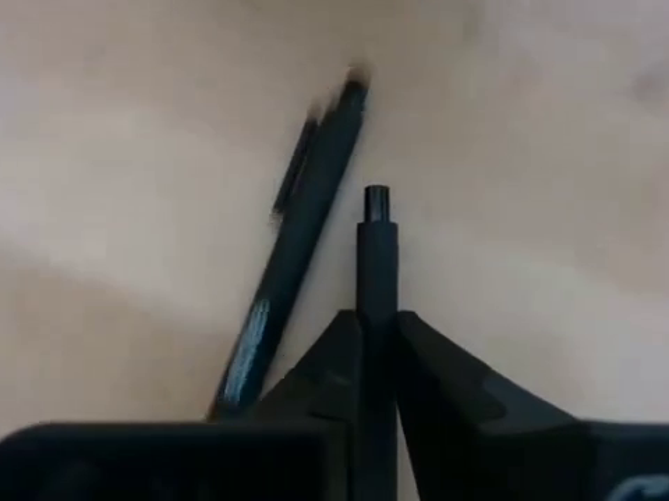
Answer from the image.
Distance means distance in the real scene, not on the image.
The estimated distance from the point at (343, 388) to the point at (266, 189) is 65 mm.
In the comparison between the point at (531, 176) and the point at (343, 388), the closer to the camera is the point at (343, 388).
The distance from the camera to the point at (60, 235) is 116 mm.
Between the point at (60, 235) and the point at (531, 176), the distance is 124 mm.
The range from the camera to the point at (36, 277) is 115 mm.
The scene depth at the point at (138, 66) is 120 mm.
